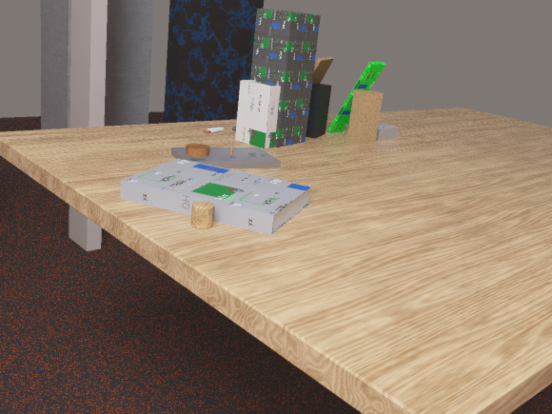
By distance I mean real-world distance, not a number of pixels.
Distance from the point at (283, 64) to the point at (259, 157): 20 cm
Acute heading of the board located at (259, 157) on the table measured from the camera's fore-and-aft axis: 63°
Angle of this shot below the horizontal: 19°
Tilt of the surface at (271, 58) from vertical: 0°
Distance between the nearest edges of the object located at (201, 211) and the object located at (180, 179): 1 cm
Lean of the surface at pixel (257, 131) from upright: 0°
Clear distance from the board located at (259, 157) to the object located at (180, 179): 3 cm
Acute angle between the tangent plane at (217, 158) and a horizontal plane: 1°
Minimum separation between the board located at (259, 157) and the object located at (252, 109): 4 cm
